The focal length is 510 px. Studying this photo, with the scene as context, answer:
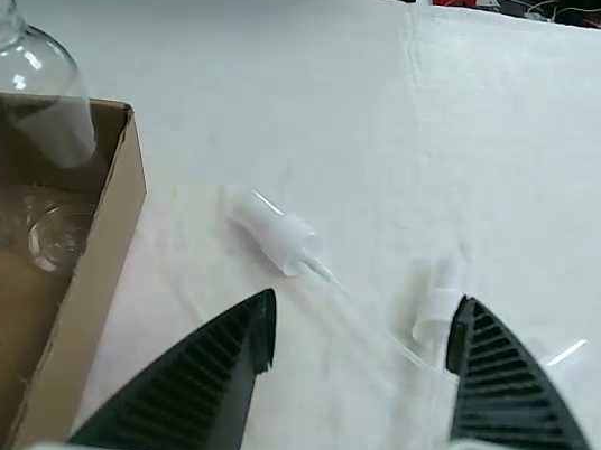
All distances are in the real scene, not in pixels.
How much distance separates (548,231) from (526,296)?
44mm

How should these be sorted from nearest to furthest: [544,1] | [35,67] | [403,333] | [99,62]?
[35,67]
[403,333]
[99,62]
[544,1]

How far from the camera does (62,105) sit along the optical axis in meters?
0.158

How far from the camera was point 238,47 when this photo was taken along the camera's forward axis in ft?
1.057

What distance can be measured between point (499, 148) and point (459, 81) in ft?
0.197

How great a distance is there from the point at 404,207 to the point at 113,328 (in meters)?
0.146

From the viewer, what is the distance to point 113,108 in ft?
0.634

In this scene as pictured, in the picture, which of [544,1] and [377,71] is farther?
[544,1]

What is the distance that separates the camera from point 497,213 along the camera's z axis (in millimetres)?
260

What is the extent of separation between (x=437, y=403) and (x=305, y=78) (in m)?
0.200

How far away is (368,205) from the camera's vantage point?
25.3cm

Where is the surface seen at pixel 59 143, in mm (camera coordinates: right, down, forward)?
(-79, -27, 166)

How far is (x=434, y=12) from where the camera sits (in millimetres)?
371

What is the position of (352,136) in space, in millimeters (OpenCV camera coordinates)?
(29, -49, 283)

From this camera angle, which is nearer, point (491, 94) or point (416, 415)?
point (416, 415)

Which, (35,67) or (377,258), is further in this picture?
(377,258)

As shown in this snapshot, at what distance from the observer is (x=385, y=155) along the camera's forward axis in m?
0.277

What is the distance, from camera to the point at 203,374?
101 millimetres

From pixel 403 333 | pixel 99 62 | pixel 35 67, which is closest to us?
pixel 35 67

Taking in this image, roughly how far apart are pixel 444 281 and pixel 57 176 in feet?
0.528

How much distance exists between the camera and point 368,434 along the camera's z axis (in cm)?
18.6

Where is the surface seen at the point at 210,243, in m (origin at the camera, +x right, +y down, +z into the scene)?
(-0.041, 0.008, 0.229)
